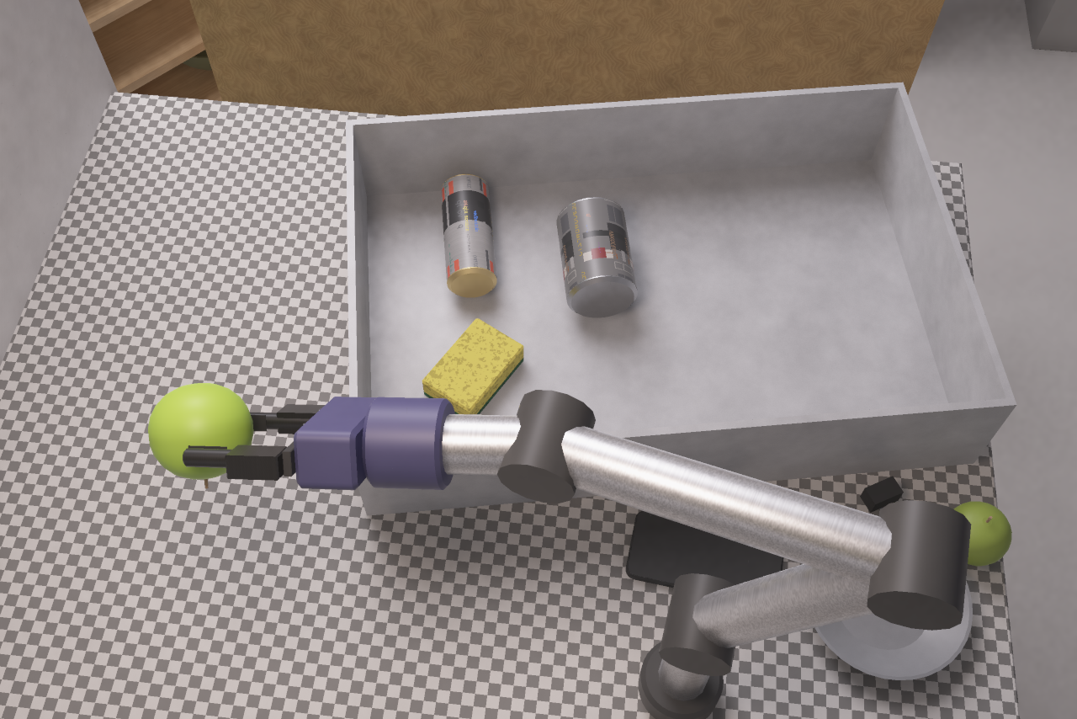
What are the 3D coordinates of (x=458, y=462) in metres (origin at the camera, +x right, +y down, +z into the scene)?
(-0.055, 0.071, 0.799)

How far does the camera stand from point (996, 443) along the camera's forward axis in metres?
1.966

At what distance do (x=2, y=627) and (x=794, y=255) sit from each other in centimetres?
88.0

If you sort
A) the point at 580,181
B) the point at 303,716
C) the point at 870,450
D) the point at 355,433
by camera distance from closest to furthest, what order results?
the point at 355,433, the point at 303,716, the point at 870,450, the point at 580,181

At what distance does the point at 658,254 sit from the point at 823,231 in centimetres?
18.9

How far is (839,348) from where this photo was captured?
47.90 inches

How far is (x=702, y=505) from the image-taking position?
739mm

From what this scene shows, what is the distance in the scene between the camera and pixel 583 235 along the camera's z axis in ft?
3.949

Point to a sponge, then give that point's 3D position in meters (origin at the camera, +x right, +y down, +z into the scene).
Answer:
(474, 368), at (-0.065, 0.009, 1.170)

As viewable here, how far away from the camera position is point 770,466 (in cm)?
111.0

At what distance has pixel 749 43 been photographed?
163.3 cm

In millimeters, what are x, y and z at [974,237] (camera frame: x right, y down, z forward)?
(824, -230, 2192)

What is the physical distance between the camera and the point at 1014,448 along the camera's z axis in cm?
196.2

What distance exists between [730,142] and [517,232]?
0.854ft

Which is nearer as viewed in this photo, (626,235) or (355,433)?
(355,433)

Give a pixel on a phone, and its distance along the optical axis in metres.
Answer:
[691,553], 1.092 metres

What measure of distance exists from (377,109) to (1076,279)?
1309 millimetres

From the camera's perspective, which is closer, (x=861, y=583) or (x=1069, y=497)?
(x=861, y=583)

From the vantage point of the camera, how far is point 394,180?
1.302 meters
